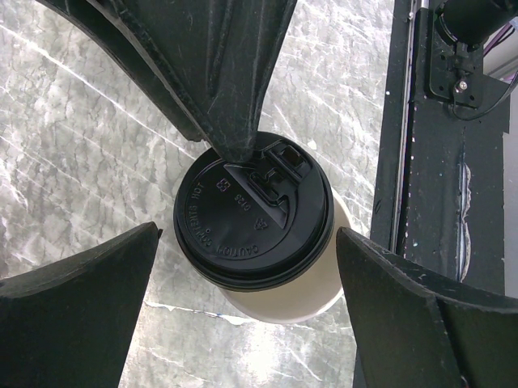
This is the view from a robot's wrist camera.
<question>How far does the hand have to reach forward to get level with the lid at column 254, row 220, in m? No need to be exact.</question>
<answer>Approximately 0.01 m.</answer>
